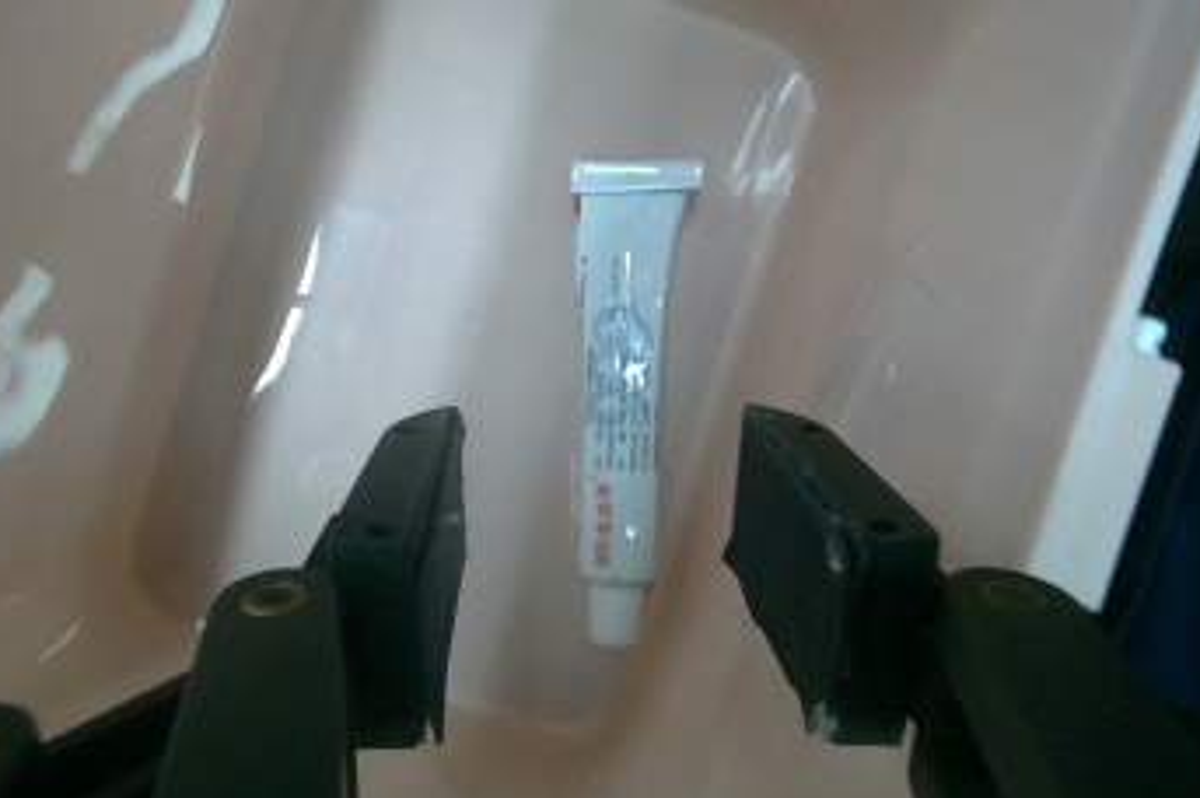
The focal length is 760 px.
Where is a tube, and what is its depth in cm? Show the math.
Pixel: (624, 411)
Edges: (636, 162), (636, 642)
Size in the image = 642 - 162 = 480 px
Real size ≈ 13.3 cm
Depth = focal length * real size / size in the image = 760 * 13.3 / 480 = 21.1 cm
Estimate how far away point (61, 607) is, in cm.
19.6
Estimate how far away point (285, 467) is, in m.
0.209
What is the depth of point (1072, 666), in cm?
5.9
